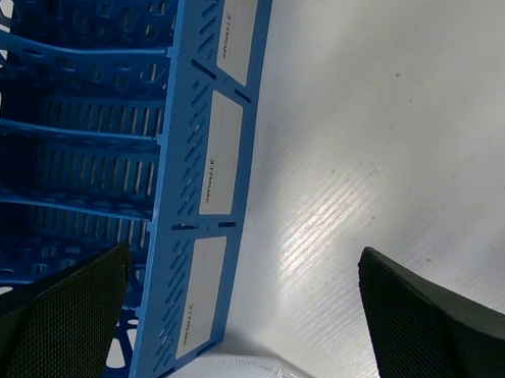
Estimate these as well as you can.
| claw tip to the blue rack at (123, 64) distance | 19.0 cm |
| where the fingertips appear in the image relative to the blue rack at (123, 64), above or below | below |
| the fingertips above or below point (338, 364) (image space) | above |
